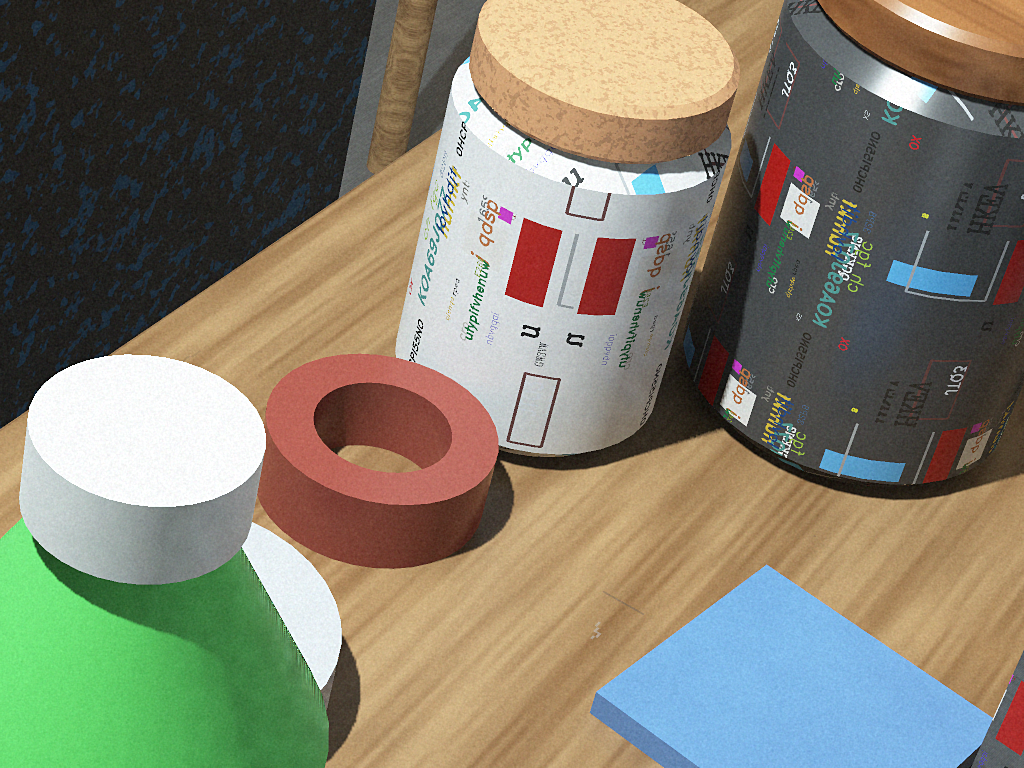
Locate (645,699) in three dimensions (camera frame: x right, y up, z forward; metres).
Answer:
(0.028, -0.067, 0.534)

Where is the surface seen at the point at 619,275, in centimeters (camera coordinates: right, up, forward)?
(2.4, 2.4, 56.5)

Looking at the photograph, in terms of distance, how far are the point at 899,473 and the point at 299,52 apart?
15.07 inches

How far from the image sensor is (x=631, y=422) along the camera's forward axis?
603mm

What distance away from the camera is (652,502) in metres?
0.598

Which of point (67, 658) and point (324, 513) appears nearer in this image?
point (67, 658)

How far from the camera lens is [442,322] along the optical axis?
58.5cm

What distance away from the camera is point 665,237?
56.4cm

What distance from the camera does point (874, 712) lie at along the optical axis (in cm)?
54.6

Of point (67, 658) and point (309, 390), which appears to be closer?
point (67, 658)

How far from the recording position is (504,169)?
1.816 ft

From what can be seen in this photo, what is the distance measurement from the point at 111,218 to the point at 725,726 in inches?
15.49

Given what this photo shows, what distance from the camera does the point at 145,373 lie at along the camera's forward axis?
0.325m

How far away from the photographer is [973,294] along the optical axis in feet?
1.898

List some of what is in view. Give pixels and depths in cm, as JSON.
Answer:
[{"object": "tile", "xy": [786, 692], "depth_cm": 54.5}]

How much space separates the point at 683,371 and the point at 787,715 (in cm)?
12.8

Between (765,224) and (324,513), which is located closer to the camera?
(324,513)

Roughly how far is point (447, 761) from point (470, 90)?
0.152m
